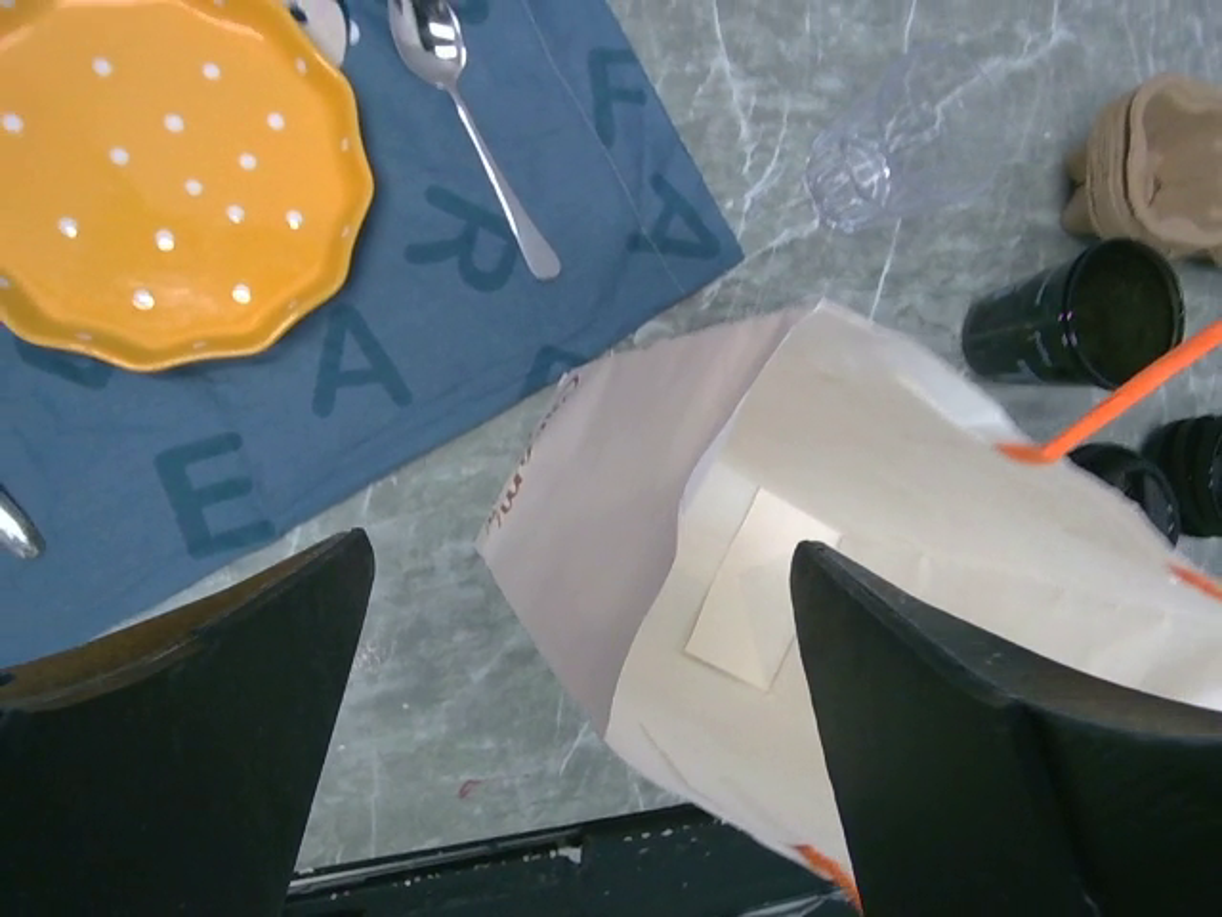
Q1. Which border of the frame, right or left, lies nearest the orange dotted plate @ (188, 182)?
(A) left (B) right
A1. A

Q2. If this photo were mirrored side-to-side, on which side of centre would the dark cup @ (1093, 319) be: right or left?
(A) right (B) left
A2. B

